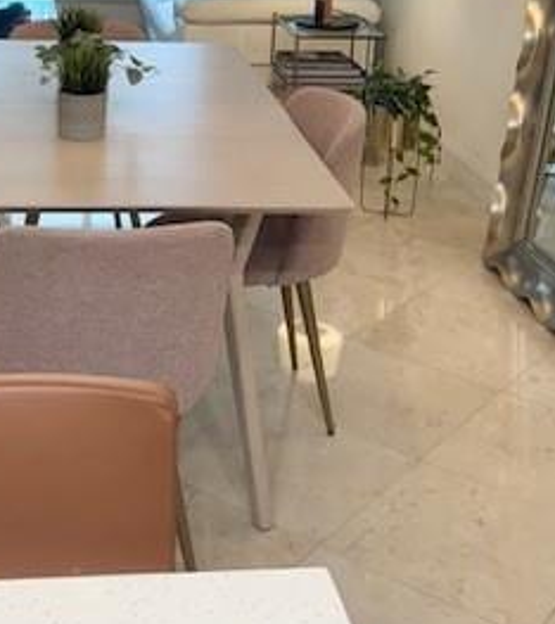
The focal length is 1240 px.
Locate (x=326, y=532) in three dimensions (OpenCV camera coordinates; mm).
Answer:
(99, 468, 2740)

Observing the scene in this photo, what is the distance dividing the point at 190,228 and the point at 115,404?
2.43ft

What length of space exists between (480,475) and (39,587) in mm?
1922

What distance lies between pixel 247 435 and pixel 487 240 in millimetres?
1782

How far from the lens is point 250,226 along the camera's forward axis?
8.41ft

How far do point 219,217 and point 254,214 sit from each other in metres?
0.22

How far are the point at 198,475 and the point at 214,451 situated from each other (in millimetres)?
116

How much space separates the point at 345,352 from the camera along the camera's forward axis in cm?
358

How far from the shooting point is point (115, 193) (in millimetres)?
2457

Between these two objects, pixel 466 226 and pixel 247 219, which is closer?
pixel 247 219

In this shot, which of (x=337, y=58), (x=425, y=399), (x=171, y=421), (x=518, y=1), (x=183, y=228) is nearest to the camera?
(x=171, y=421)

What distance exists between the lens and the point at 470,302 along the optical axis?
3990 millimetres

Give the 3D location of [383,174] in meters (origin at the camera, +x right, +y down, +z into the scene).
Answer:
(0.42, -0.56, 5.09)

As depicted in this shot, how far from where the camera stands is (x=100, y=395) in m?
1.46

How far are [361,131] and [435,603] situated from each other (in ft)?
3.52

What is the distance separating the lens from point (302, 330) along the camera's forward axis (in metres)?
3.69

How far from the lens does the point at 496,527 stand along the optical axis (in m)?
2.82

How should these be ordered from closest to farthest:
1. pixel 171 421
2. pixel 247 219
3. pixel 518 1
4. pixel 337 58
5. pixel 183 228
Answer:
1. pixel 171 421
2. pixel 183 228
3. pixel 247 219
4. pixel 518 1
5. pixel 337 58

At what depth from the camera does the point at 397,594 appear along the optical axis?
2.56 meters

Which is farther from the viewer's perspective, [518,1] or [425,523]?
[518,1]

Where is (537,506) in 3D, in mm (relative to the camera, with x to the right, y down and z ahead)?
(576, 431, 2920)

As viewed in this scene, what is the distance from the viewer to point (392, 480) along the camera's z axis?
2962 millimetres
